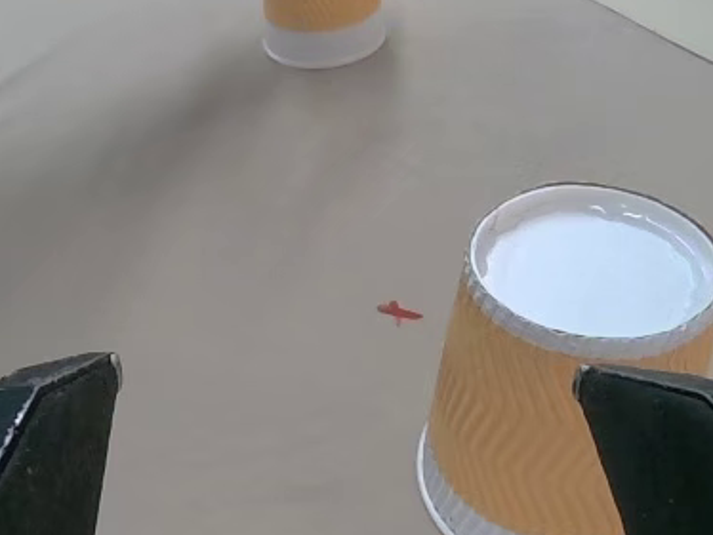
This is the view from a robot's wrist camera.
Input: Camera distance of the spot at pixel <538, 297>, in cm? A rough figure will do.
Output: 16 cm from the camera.
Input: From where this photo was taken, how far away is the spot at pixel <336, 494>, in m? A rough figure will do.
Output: 0.22 m or so.
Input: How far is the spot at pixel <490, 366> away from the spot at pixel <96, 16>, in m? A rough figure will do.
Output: The distance is about 0.42 m.
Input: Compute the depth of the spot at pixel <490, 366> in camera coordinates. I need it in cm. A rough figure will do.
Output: The depth is 17 cm.
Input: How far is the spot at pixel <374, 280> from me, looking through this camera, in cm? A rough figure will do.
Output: I'd say 29 cm.
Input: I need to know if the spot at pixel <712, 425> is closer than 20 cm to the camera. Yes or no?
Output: Yes
